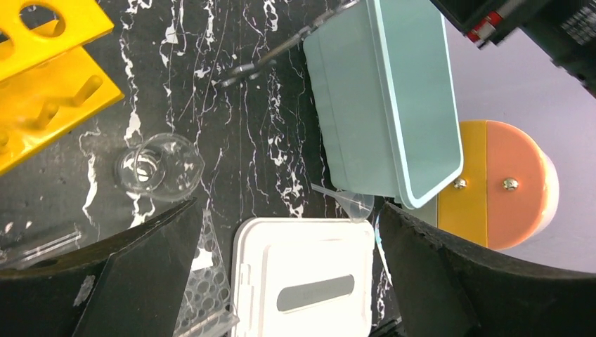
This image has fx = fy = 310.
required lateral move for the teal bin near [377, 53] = right
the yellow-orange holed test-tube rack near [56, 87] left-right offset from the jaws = left: 19.2 centimeters
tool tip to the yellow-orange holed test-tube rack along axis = 12.9 centimeters
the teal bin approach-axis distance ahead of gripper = 25.1 centimeters
